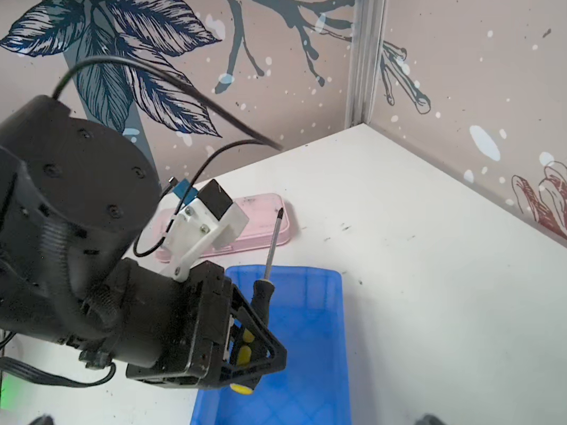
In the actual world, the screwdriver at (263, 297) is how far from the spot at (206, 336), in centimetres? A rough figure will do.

I'd say 10 cm.

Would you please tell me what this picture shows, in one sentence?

A black robot gripper holds a screwdriver over a blue tray on a white table, with a pink case behind it and leaf-patterned walls around.

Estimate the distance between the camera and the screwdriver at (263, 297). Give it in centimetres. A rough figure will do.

Depth: 29 cm.

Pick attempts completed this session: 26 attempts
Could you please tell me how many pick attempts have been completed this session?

26 attempts have been completed this session.

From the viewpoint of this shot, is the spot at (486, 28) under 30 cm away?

No

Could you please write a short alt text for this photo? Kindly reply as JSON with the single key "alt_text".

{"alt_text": "A black robot gripper holding a screwdriver over a blue tray on a white table"}

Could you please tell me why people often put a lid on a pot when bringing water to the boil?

A lid traps heat and steam, so the water boils sooner and less energy is used.

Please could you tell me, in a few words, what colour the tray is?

Bright blue.

